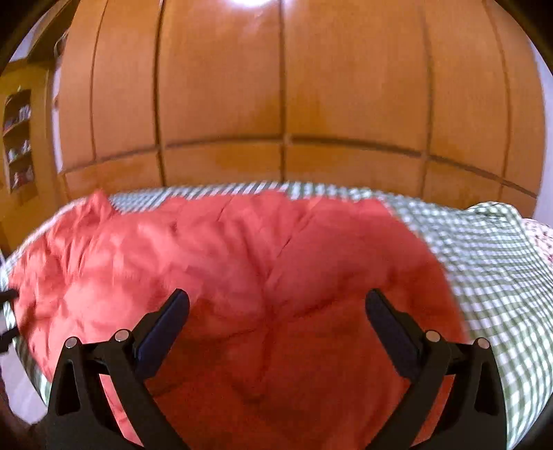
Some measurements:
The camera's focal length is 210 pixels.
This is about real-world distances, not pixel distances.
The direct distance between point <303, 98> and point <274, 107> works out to 7.0 cm.
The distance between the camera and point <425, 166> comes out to 43.4 cm.
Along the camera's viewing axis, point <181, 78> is 39.5 cm out.
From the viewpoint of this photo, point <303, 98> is 40.2 cm away.
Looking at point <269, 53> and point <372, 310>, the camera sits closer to point <372, 310>.
